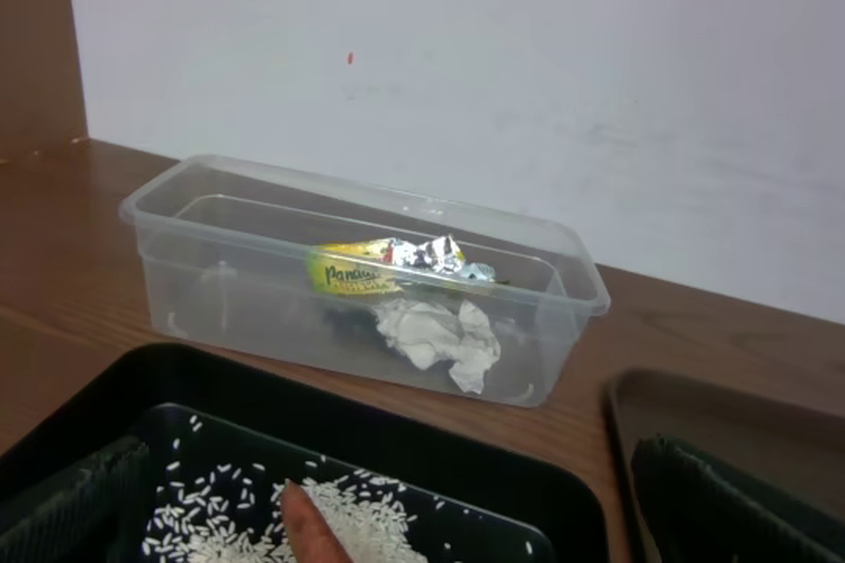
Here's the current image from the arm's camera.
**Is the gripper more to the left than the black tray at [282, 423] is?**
Nope.

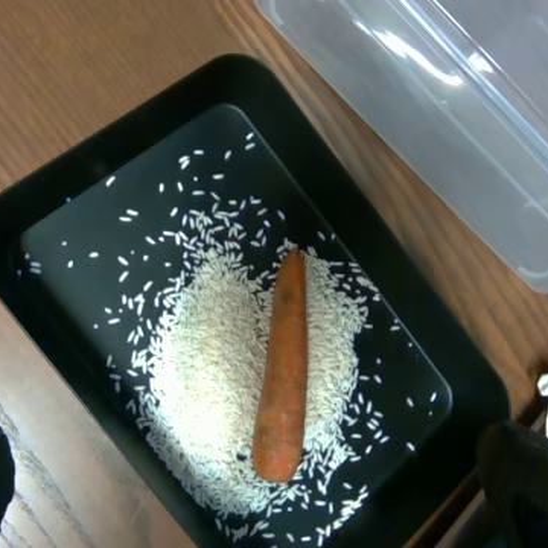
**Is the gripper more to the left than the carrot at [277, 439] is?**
Yep.

